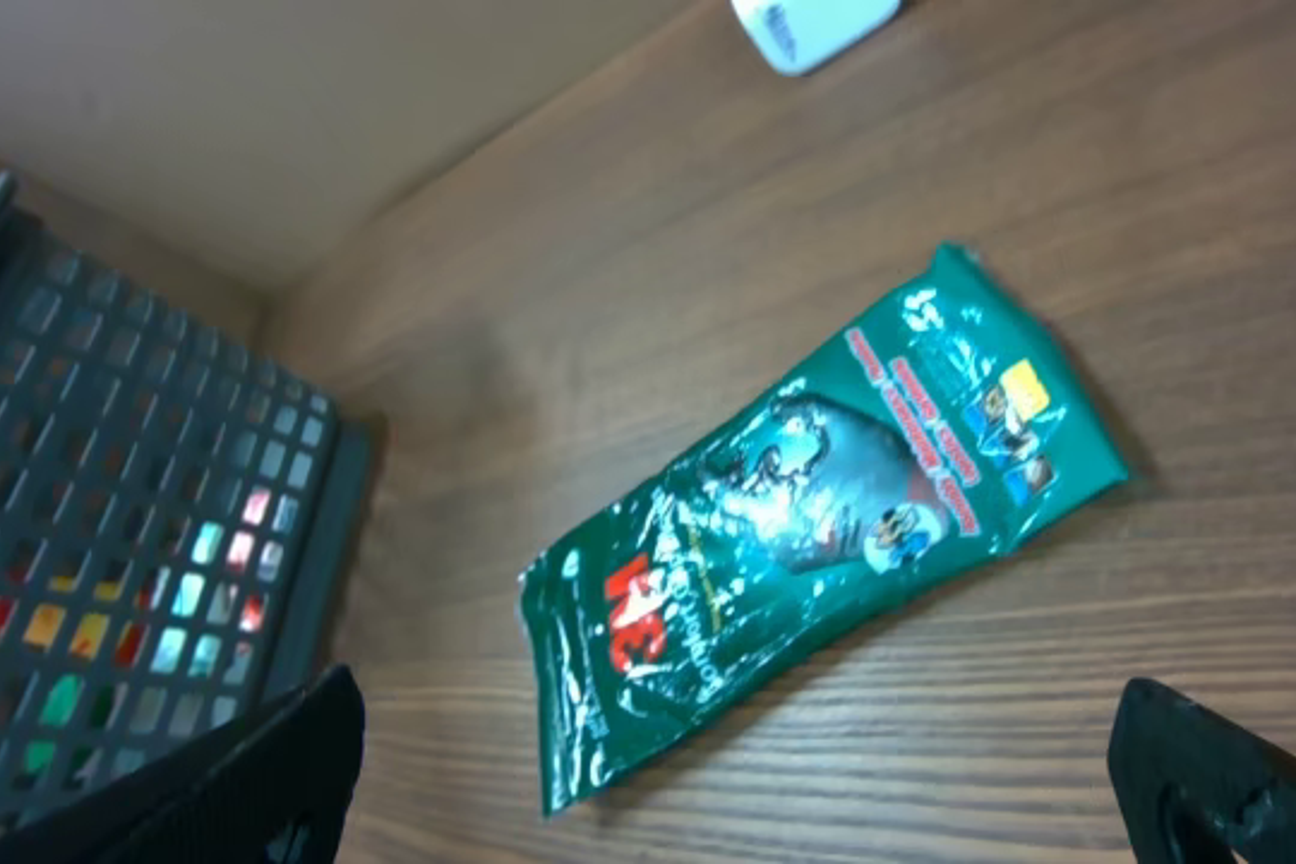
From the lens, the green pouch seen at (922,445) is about 0.316m away.
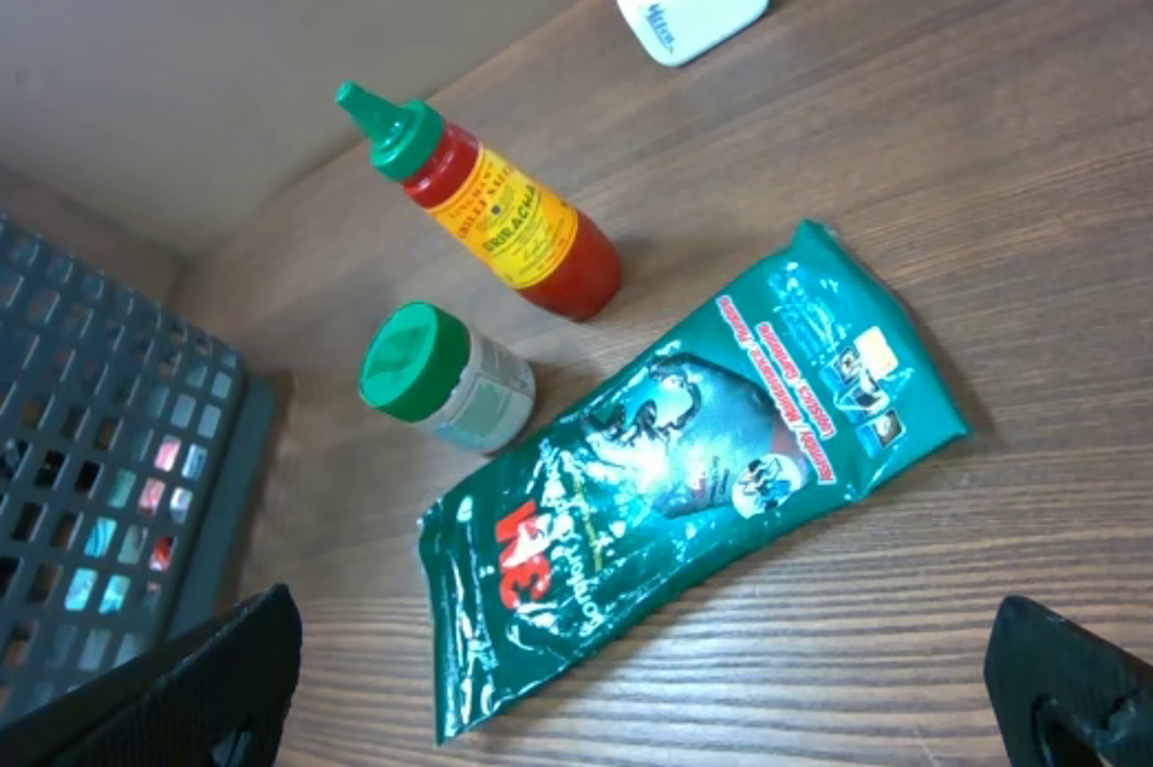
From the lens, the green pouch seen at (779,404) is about 0.321m away.
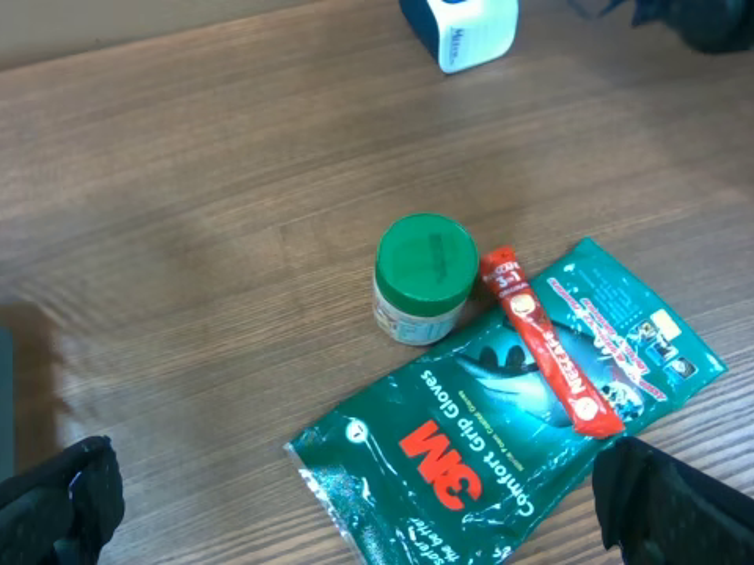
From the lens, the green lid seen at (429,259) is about 0.326m away.
